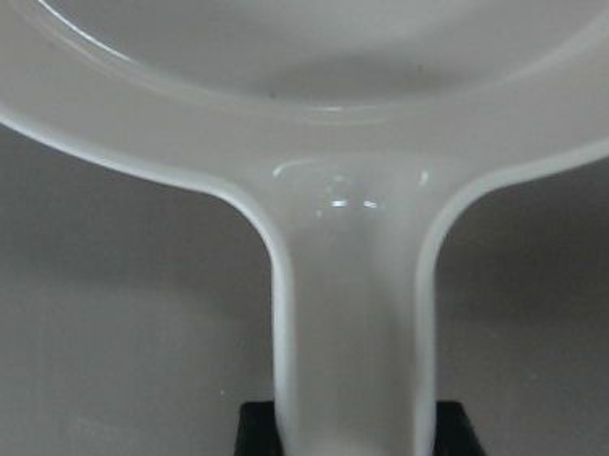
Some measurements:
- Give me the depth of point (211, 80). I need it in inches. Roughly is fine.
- 8in
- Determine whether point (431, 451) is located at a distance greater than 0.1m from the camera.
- yes
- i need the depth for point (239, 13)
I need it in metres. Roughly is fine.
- 0.19m
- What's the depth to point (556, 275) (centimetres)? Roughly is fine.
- 21cm
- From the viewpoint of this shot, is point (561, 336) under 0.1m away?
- no
